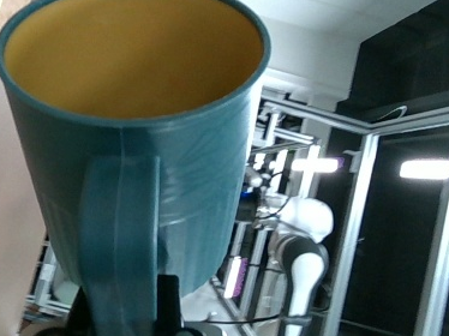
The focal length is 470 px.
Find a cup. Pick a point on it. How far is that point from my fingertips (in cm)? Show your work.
Where the fingertips would meet: pixel (129, 301), depth ≈ 16.4 cm
Cup: pixel (132, 75), depth ≈ 16.4 cm
Forward = object depth - fingertip depth = 16.4 - 16.4 = 0.0 cm
Right of the fingertips ≈ 0.1 cm
Down from the fingertips ≈ -8.0 cm
Distance = √(forward² + right² + down²) = √(0.0² + 0.1² + (-8.0)²) = 8.0 cm
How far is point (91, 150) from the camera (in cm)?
10.5
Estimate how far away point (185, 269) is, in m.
0.140
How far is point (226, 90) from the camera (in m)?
0.153
